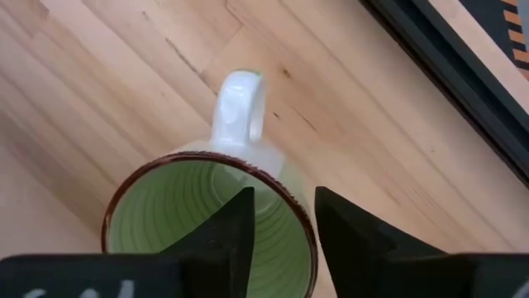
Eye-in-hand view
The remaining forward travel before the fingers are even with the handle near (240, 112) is 0.02 m.
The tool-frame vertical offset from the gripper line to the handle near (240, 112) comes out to 0.03 m up.
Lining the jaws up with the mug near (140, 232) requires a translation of 0.07 m left and 0.02 m down.
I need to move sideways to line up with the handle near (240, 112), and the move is 0.02 m left.
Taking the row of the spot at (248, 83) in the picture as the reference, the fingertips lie below it.
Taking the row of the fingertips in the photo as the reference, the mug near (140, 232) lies below it.
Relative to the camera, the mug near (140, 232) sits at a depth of 0.12 m.
